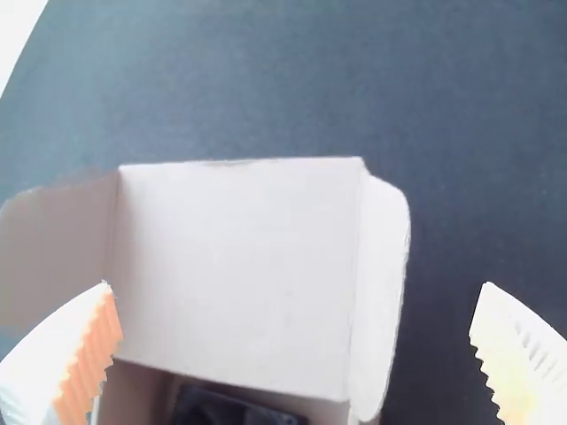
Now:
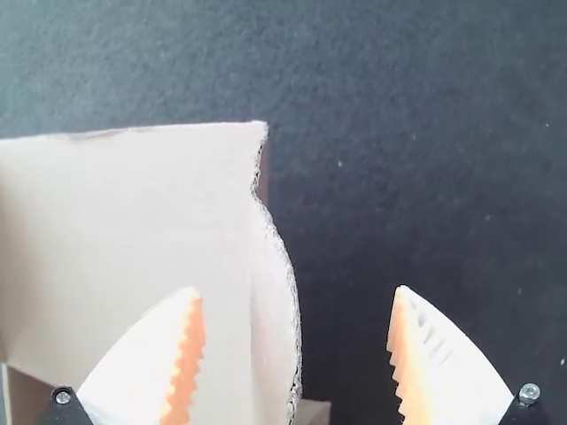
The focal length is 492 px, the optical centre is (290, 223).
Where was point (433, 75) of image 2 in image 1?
[459, 155]
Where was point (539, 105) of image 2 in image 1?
[536, 173]
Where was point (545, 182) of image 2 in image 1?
[541, 228]
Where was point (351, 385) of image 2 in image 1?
[397, 385]
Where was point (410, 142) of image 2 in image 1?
[442, 204]
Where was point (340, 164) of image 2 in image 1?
hidden
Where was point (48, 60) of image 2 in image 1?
[138, 128]
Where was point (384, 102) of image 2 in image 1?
[423, 175]
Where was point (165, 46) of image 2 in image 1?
[250, 127]
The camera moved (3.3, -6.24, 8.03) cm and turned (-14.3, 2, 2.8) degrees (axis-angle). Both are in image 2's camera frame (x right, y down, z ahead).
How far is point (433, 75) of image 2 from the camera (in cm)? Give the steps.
Match in image 1: (459, 155)
Lens distortion: too large to triangulate
Estimated depth ≈ 26.5 cm
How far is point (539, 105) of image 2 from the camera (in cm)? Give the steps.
Match in image 1: (536, 173)
Lens distortion: too large to triangulate
Estimated depth ≈ 24.4 cm
